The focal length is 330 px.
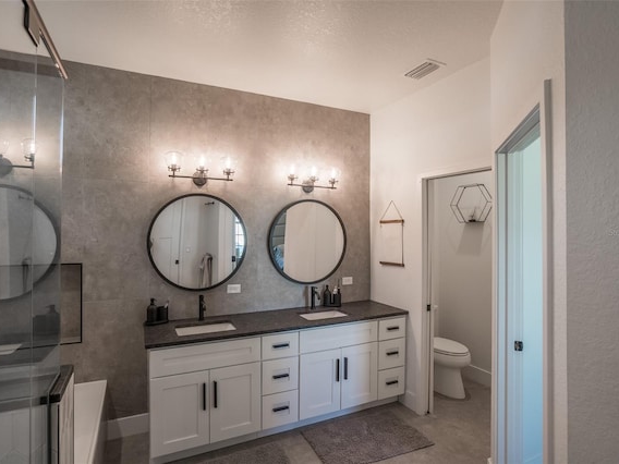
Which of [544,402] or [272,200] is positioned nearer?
[544,402]

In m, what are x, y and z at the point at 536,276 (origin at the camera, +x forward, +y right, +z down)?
(1.95, 1.31, 0.26)

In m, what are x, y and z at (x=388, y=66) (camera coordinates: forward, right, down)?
(2.59, 0.61, -1.29)

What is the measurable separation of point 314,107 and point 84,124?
78.9 inches

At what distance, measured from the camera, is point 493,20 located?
2.03 m

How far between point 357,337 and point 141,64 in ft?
9.23

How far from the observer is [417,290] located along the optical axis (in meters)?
2.98

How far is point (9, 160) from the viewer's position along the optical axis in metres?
1.31

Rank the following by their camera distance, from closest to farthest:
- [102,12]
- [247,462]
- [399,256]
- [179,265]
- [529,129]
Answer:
1. [529,129]
2. [102,12]
3. [247,462]
4. [179,265]
5. [399,256]

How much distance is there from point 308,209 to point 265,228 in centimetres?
49

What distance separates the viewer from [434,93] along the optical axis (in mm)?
2883

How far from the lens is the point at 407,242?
10.2ft

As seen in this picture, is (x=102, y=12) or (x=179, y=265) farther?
(x=179, y=265)

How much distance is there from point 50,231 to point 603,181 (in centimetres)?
245

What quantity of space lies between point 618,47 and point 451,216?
3240 millimetres

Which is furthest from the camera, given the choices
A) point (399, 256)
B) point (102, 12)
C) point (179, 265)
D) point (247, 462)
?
point (399, 256)

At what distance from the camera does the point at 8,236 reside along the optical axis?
1338mm

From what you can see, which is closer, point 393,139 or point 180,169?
point 180,169

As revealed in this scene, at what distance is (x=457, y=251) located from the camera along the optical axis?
3957 mm

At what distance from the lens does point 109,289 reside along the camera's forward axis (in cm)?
248

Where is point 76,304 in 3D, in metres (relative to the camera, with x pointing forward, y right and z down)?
(2.40, -1.75, 0.54)

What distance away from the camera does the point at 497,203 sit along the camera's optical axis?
6.39 feet

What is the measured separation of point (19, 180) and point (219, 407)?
1851mm
